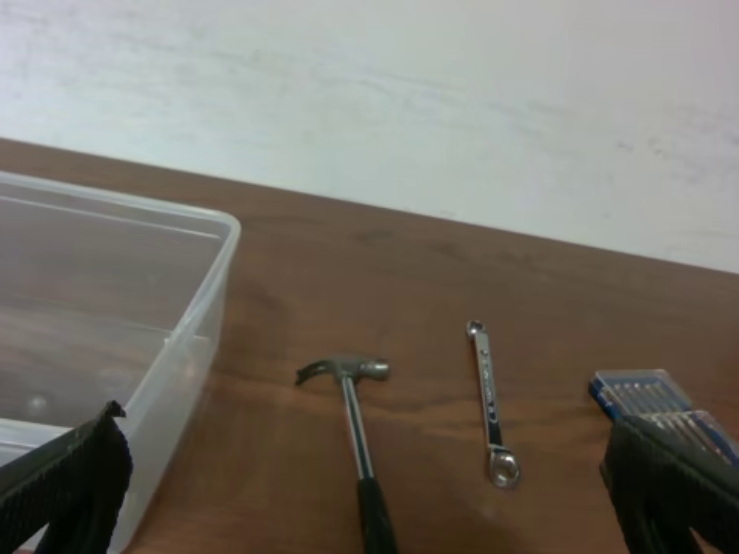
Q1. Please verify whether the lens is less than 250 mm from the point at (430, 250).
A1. no

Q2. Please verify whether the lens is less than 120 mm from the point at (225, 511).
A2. no

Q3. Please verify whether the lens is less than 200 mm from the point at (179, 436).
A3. no

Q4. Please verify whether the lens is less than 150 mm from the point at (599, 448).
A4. no

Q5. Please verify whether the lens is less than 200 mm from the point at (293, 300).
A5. no

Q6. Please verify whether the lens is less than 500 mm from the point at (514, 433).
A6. yes

